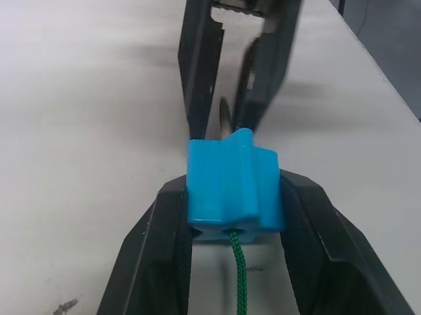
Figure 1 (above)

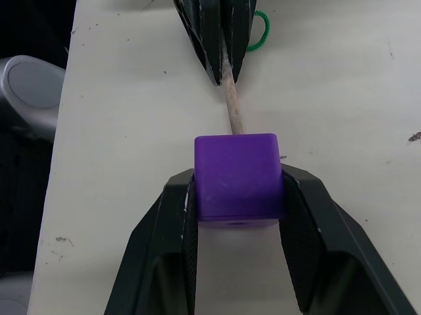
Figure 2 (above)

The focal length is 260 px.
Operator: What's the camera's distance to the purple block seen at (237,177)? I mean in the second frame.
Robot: It's roughly 8.0 cm from the lens.
